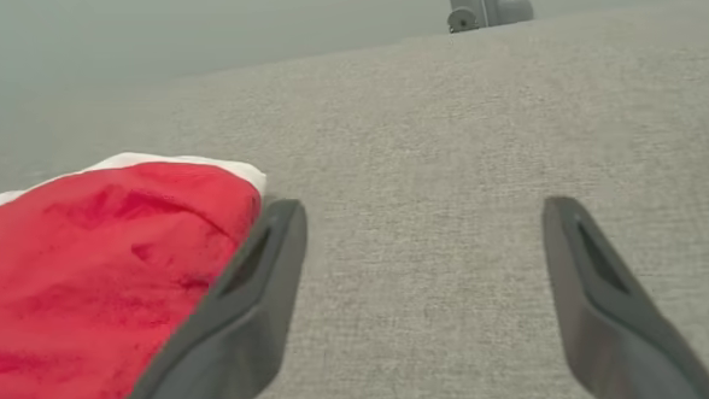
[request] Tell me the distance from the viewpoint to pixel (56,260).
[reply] Around 0.252 meters.
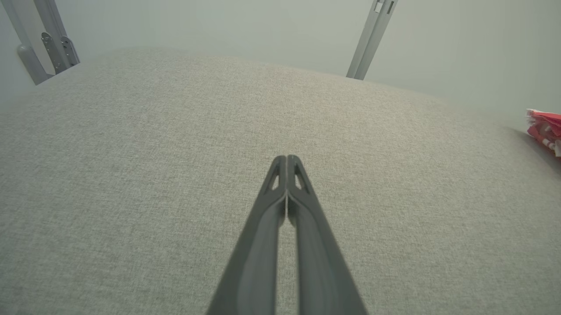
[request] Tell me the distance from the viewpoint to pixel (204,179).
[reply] Around 0.187 meters.
